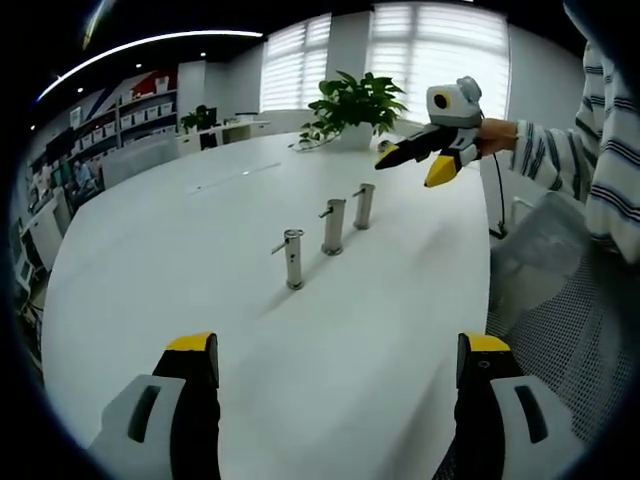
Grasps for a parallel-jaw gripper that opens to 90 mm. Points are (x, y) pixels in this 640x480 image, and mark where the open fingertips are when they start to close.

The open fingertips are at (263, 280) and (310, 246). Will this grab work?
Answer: Yes

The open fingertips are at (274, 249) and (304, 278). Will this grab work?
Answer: Yes

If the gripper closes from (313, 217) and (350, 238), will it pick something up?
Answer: Yes

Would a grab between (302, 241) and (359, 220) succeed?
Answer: Yes

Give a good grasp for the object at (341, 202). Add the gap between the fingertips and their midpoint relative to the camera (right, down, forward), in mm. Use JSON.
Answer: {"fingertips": [[296, 235], [361, 220]], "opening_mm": 85, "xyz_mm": [-3, -19, 240]}

